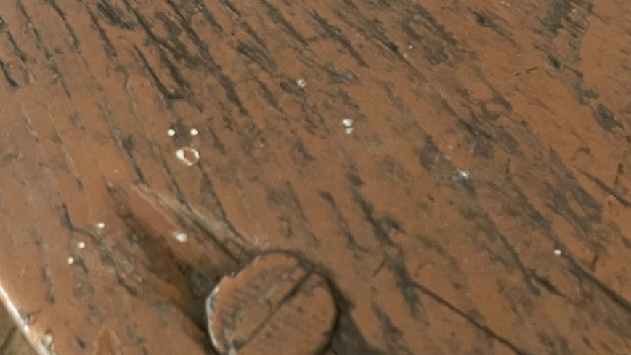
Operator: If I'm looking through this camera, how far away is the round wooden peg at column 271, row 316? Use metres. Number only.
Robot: 0.387
